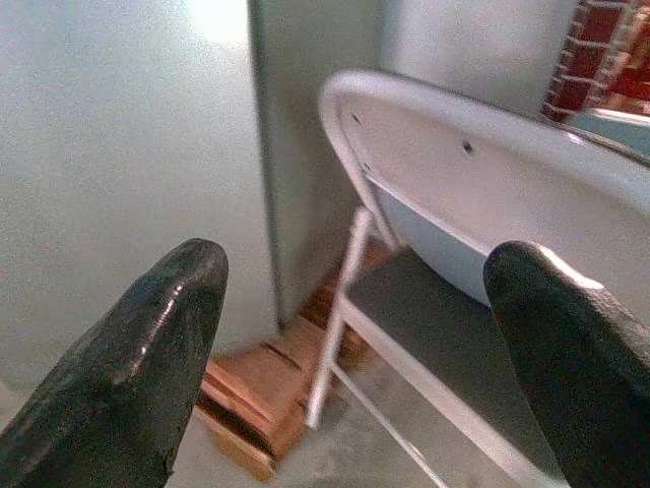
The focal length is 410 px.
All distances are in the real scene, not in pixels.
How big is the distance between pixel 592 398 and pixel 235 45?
0.468 meters

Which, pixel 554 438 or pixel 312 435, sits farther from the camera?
pixel 312 435

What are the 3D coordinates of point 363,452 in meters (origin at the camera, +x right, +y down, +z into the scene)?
(0.087, 0.452, 0.863)

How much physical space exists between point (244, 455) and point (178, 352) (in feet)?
2.953

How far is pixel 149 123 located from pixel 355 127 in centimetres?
24.2

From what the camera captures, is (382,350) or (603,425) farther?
(382,350)

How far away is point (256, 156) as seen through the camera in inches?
20.44

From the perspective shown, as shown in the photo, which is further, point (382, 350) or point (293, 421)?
point (293, 421)

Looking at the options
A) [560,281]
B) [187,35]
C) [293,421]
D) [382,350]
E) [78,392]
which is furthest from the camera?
[293,421]

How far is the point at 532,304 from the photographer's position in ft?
0.264

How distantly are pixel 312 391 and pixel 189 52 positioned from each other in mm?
617

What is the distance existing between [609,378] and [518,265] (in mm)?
30

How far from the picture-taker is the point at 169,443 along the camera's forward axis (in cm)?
7.3

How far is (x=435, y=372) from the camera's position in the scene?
474mm

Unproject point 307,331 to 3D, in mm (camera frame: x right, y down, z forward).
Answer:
(-30, 181, 807)

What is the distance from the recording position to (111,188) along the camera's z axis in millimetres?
507

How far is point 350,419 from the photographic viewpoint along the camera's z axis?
92.4 centimetres

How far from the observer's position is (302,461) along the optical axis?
0.850 meters

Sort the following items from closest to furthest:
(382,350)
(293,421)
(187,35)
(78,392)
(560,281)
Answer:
(78,392)
(560,281)
(187,35)
(382,350)
(293,421)

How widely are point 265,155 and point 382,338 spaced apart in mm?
280

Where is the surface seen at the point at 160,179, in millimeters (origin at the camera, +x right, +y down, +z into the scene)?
(-205, -77, 516)

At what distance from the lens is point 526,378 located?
0.273ft

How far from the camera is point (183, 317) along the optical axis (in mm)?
74
